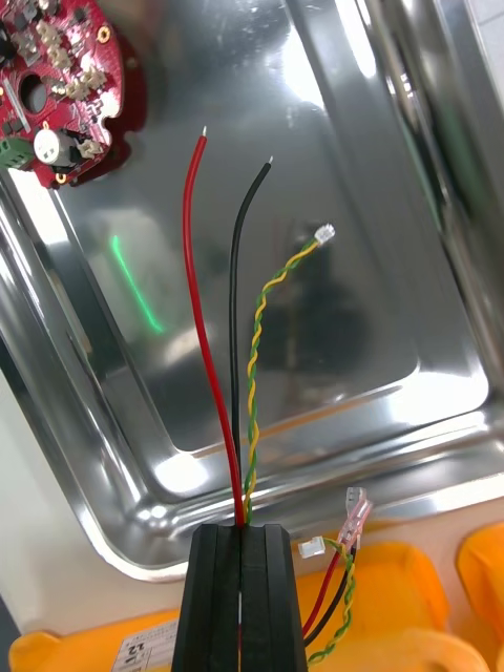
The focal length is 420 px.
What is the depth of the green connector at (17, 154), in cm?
21.0
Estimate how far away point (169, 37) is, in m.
0.199
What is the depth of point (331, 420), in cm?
22.2
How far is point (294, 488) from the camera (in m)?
0.227
